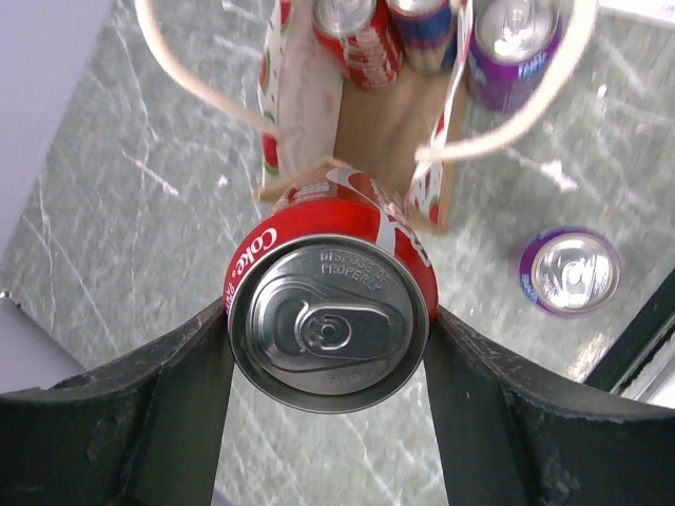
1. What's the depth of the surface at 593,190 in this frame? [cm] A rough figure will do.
Maybe 37 cm.
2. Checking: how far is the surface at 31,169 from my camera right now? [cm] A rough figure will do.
About 58 cm from the camera.
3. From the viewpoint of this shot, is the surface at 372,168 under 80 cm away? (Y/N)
Y.
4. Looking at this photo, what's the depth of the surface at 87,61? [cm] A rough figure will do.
Looks like 55 cm.
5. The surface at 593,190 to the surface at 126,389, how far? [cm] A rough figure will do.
I get 42 cm.
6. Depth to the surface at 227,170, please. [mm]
About 489 mm from the camera.
